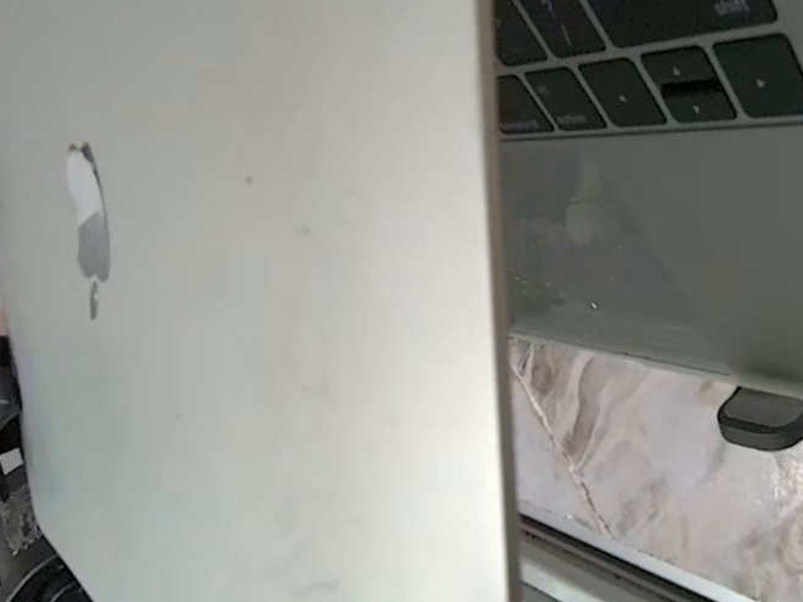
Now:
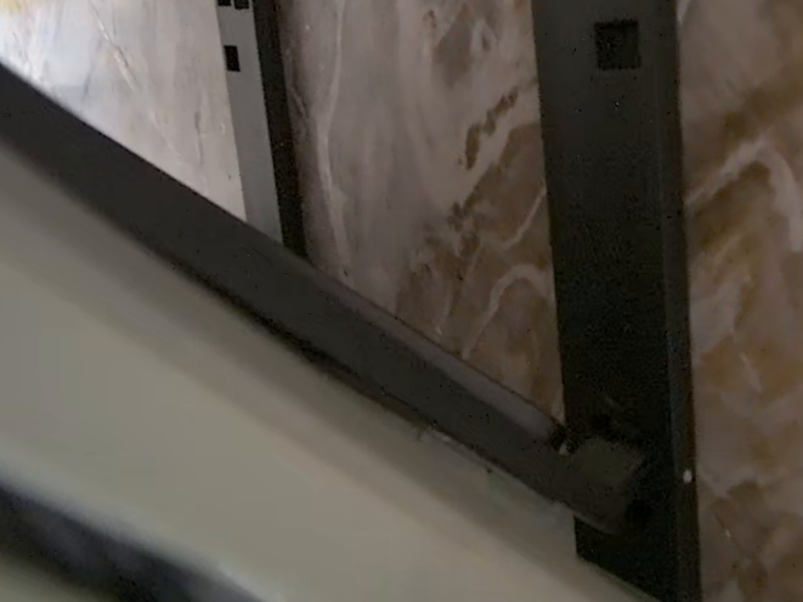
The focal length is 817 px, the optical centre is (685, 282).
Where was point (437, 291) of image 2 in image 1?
hidden
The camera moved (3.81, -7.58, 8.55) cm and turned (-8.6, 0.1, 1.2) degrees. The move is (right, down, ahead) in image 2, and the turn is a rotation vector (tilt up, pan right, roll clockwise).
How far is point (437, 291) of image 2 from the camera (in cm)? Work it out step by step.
In image 1: hidden, so can't triangulate
Depth by eye ≈ 19.4 cm
